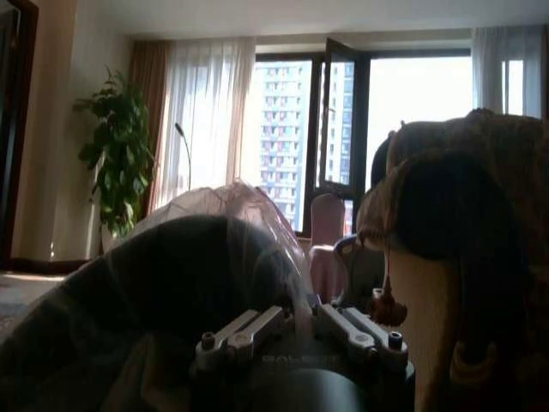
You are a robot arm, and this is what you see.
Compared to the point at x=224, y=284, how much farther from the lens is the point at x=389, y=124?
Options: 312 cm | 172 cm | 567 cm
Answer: 312 cm
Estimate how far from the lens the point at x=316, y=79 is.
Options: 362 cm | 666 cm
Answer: 362 cm
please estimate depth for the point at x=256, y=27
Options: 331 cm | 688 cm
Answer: 331 cm
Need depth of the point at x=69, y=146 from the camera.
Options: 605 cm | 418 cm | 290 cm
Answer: 290 cm
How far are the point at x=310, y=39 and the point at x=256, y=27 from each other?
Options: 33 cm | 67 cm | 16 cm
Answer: 67 cm
